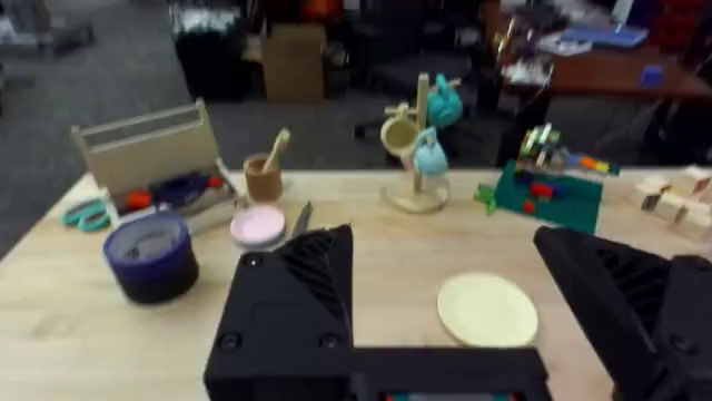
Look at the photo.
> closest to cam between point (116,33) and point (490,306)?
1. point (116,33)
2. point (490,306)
2. point (490,306)
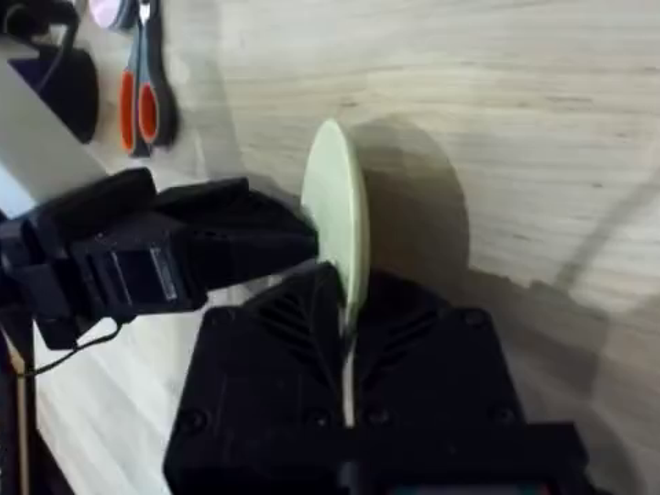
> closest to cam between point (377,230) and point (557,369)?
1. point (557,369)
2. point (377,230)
1. point (557,369)
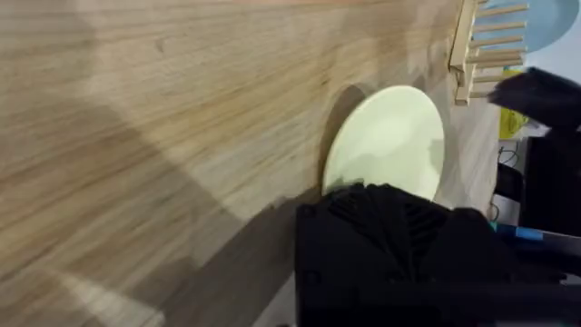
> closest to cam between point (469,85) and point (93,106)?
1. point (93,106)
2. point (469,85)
1. point (93,106)
